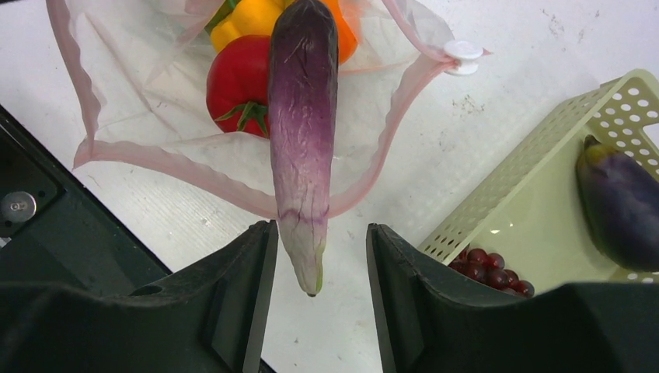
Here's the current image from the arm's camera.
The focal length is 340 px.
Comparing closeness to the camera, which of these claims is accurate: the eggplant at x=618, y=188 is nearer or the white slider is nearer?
the white slider is nearer

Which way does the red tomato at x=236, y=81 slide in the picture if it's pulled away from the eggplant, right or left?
left

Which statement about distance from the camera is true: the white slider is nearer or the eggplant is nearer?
the white slider is nearer

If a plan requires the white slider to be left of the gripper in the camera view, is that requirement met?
no

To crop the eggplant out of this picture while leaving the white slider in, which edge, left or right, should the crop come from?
right

